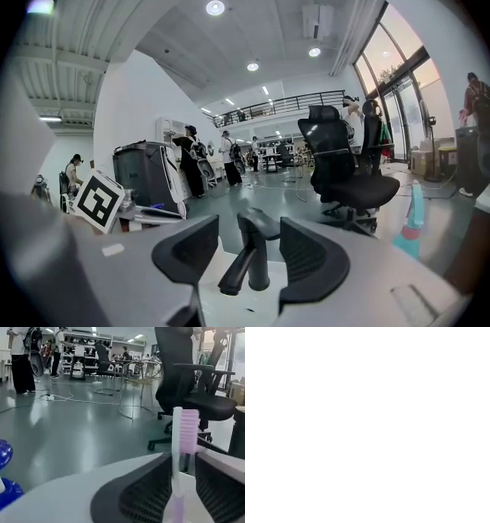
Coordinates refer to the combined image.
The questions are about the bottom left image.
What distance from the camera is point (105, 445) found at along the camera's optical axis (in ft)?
4.252

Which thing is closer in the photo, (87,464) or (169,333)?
(169,333)

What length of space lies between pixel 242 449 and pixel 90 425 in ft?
5.201

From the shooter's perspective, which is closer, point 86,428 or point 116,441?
point 116,441

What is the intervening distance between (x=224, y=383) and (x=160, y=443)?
409.8 centimetres

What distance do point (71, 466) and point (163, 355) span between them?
1014 mm

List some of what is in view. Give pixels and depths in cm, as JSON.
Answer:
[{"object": "pink toothbrush", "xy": [177, 450], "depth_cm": 9.7}]

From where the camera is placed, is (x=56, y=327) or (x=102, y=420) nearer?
(x=102, y=420)

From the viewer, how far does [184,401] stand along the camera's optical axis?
75.5cm

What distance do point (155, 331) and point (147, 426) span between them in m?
1.030

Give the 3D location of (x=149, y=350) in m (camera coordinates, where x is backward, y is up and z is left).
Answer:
(-5.538, 3.232, -1.005)

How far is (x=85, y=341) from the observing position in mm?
4988

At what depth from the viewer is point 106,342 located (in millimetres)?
5116

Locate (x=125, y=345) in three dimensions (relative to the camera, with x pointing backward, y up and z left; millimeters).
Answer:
(-5759, 3502, 80)

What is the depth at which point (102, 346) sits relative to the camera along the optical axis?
9.171 ft

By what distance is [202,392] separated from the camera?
1141 mm

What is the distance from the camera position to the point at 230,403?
778 mm

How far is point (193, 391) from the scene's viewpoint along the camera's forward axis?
1.187 meters
